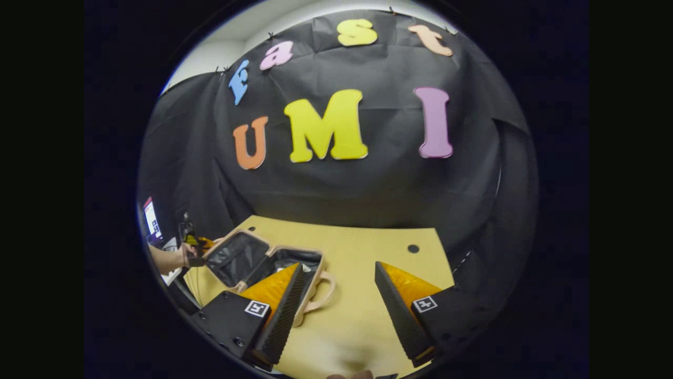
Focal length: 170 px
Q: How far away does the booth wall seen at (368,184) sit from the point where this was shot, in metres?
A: 0.727 m
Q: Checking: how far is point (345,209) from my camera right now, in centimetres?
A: 83.7 cm
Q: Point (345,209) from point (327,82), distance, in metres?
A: 0.669 m
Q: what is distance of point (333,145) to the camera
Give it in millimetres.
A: 700 mm
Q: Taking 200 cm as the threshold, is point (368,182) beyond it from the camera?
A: No
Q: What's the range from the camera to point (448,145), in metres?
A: 0.531 m
